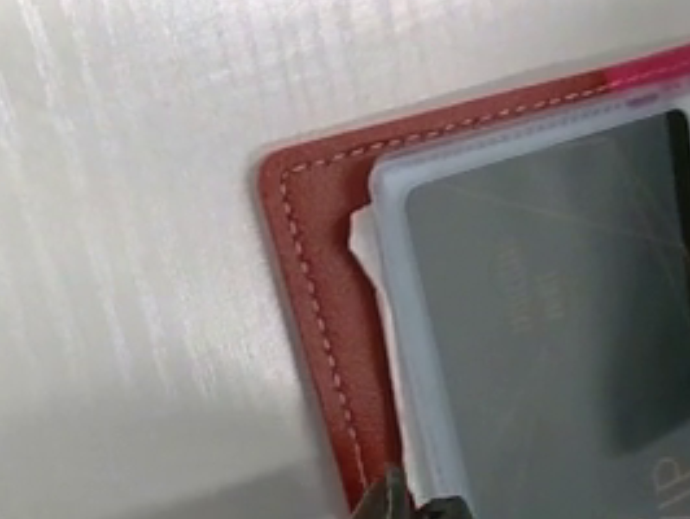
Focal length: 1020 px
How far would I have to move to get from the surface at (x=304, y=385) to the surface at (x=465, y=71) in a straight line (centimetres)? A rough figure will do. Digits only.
5
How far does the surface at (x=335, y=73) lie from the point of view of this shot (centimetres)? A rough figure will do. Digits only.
15
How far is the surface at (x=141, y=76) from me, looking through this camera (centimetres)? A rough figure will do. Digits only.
14
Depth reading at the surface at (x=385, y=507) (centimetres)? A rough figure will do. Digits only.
13
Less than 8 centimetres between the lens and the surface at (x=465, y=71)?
no
